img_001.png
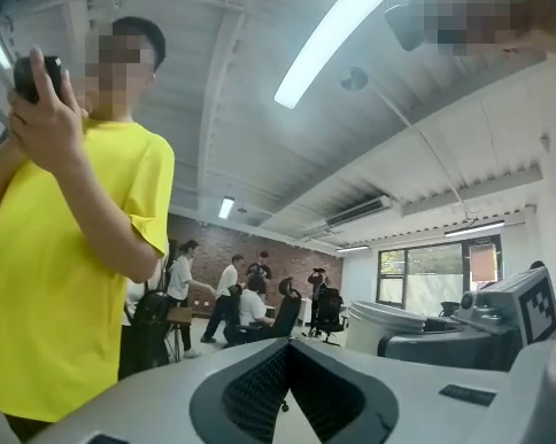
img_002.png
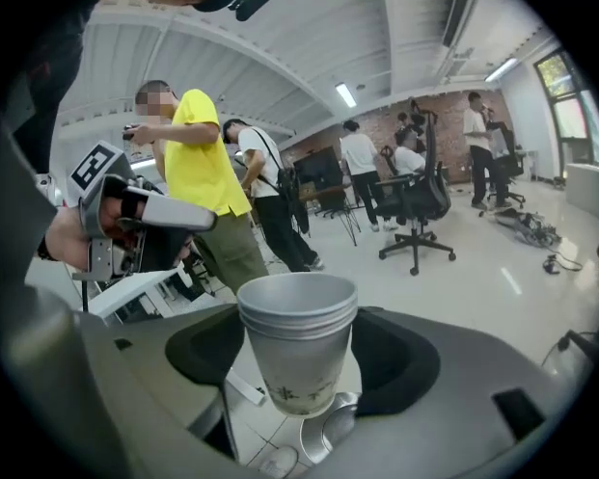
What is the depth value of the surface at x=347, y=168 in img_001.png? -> Somewhere near 2.13 m.
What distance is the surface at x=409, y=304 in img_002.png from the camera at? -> About 0.74 m.
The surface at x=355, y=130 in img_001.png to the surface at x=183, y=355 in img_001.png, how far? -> Around 3.53 m, point to point.
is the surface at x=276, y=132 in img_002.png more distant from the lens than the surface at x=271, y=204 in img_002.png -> yes
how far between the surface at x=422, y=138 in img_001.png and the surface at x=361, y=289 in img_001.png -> I'd say 4.71 m.
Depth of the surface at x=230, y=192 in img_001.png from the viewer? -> Its depth is about 3.70 m.
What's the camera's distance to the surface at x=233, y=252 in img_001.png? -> 4.54 m, roughly.
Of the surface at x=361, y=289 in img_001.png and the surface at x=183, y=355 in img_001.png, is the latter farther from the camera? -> no
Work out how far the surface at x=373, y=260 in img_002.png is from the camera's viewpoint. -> It's about 1.31 m away.
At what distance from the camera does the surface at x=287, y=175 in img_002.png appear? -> Its depth is about 0.99 m.
